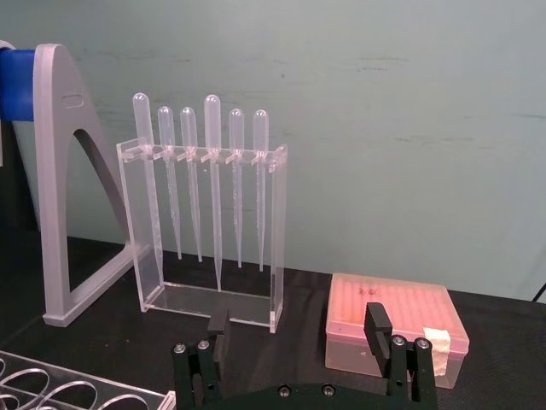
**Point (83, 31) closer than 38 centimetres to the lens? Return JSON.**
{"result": false}

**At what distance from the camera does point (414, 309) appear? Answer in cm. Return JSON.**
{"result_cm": 31.9}

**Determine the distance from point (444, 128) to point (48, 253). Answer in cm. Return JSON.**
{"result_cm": 66.1}

